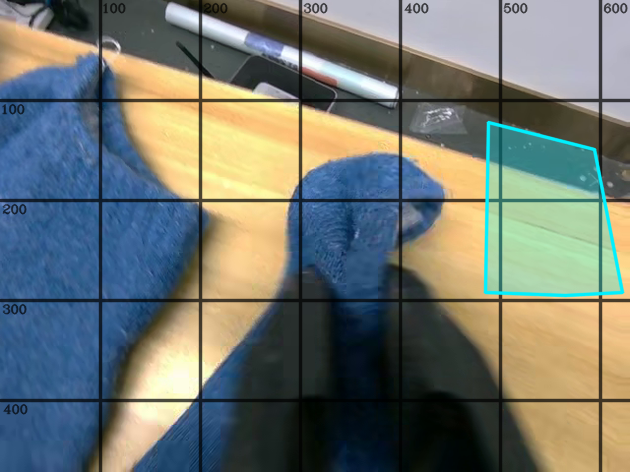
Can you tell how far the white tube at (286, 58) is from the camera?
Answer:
Approximately 0.938 metres
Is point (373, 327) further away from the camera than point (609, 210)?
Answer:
No
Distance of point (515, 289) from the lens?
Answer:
Approximately 0.107 metres
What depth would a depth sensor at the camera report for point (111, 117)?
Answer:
Approximately 0.119 metres
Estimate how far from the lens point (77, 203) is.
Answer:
Approximately 0.105 metres
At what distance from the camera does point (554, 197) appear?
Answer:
Approximately 0.117 metres
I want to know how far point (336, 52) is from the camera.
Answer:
Approximately 0.957 metres
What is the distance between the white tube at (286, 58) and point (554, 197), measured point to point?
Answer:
Approximately 0.931 metres
